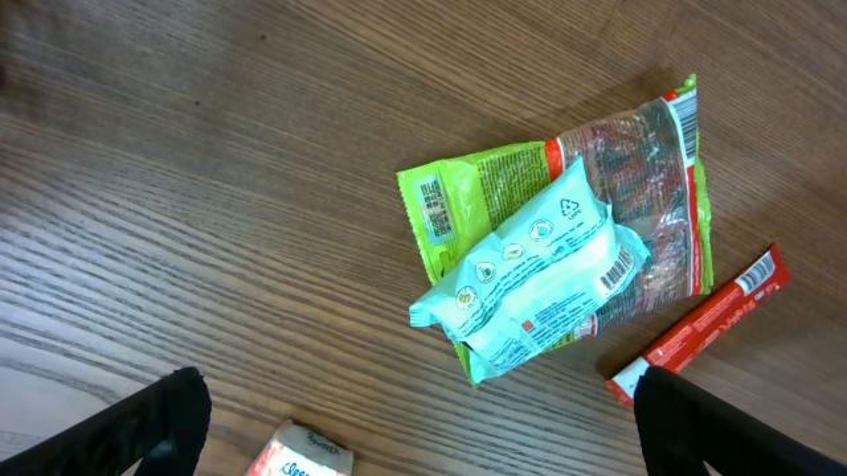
Prompt: If the green packet seen at x=463, y=192 were pushed directly away from the barcode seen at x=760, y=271, would it move to the right or left in the image?
Response: left

Prompt: After a horizontal flip of the picture, would the green packet seen at x=463, y=192 sit further to the right or left than the barcode?
Response: right

Prompt: Which has less clearance from the photo's top edge, the green packet seen at x=463, y=192 or the barcode?
Response: the green packet

